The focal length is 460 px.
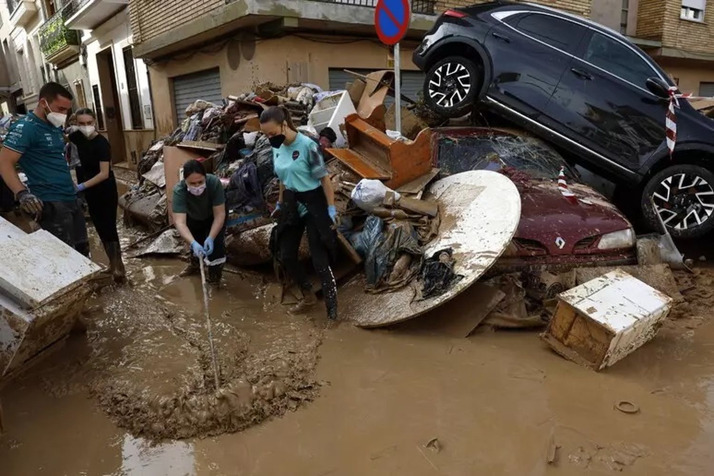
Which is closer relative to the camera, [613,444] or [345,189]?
[613,444]

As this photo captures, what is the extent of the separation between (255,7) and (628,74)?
5.68 meters

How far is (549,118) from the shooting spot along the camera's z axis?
5.68m

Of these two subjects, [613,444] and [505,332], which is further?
[505,332]

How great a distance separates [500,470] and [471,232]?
1.98 metres

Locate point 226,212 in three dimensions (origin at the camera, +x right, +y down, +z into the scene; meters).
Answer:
(-1.28, -0.26, 4.50)

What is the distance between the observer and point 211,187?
4.10 meters

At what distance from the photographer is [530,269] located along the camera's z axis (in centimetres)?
390

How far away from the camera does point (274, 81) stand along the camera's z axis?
8.77 meters

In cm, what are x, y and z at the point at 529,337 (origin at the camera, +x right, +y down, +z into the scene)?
(135, 78, 358)

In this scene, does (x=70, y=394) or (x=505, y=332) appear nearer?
(x=70, y=394)

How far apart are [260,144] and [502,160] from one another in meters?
2.81

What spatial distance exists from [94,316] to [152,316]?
0.49 metres

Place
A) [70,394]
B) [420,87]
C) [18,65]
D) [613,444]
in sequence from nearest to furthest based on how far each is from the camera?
[613,444] → [70,394] → [420,87] → [18,65]

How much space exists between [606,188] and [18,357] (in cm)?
631

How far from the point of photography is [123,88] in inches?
558

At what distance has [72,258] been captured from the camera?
2947 millimetres

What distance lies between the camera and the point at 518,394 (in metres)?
2.85

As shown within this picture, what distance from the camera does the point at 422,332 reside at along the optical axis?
360cm

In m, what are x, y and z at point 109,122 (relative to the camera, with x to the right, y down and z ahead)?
(-8.41, -3.94, 15.56)

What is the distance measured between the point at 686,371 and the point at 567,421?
1.20m

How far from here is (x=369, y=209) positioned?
427cm

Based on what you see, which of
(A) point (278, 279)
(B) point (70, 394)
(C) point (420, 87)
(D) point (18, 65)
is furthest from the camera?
(D) point (18, 65)
